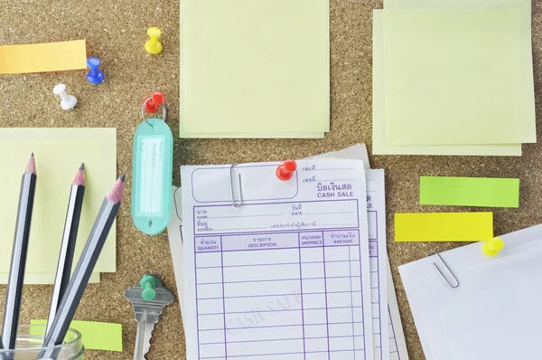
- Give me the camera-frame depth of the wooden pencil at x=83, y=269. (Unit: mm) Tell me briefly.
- Estimated at 354 millimeters.
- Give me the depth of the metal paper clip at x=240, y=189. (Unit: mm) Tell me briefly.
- Estimated at 379 millimeters.
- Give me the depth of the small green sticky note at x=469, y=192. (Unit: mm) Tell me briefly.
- Estimated at 383 millimeters.
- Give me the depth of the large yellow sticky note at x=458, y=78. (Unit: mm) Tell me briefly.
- Estimated at 378 millimeters.
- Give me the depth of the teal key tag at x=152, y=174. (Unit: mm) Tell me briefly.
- Estimated at 371 millimeters.
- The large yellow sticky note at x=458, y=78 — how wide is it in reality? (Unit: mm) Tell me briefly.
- Something like 77 millimeters.
